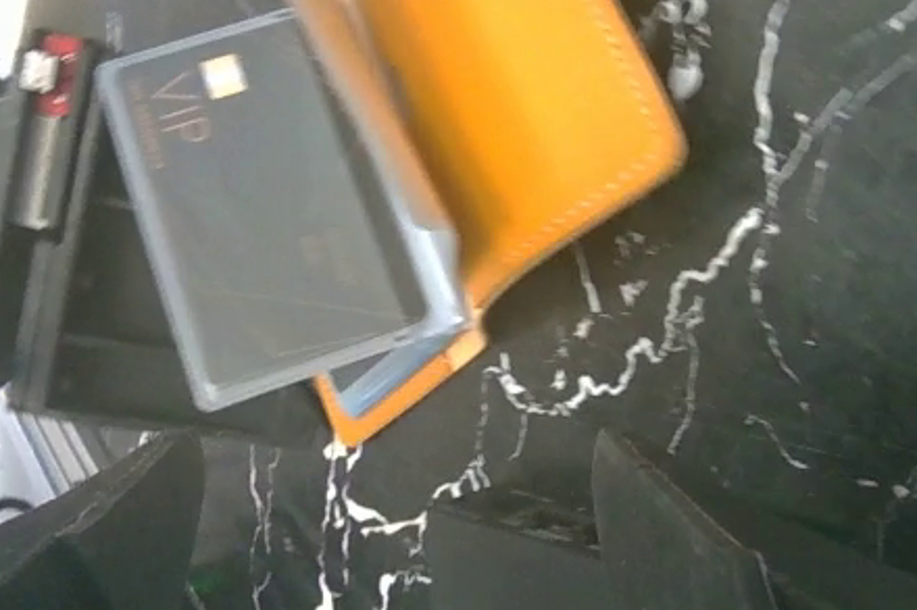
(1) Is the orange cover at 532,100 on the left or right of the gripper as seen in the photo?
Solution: Right for the orange cover at 532,100.
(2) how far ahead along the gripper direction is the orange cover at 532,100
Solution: 2.4 inches.
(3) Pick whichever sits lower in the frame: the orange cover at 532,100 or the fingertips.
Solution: In the frame, the fingertips appear lower than the orange cover at 532,100.
